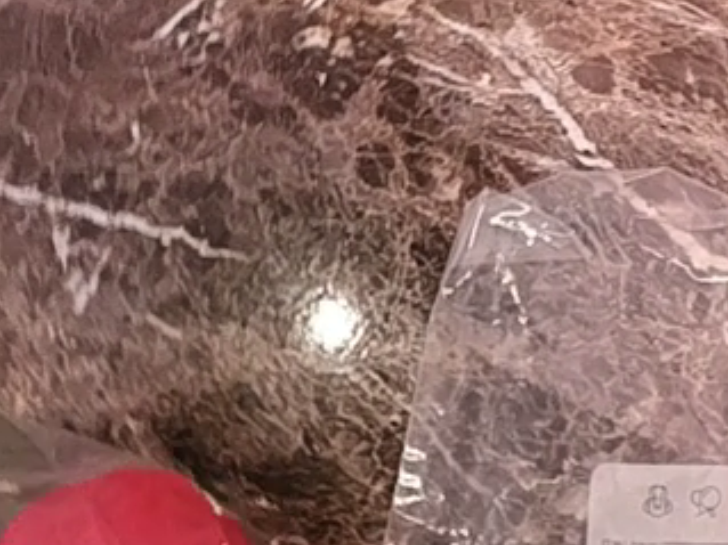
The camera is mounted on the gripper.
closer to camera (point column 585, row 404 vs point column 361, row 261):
point column 585, row 404
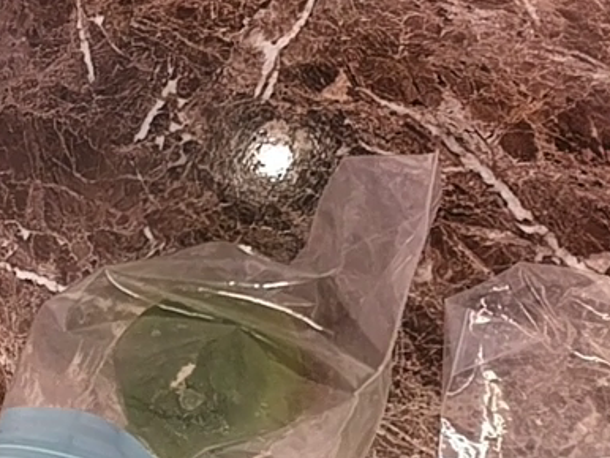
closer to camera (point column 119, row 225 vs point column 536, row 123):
point column 536, row 123
